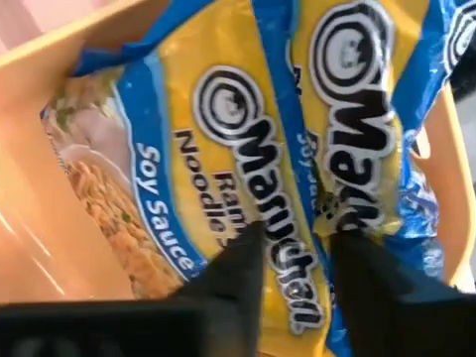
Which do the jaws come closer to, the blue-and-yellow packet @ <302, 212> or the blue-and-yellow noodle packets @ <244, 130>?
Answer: The nearer one: the blue-and-yellow packet.
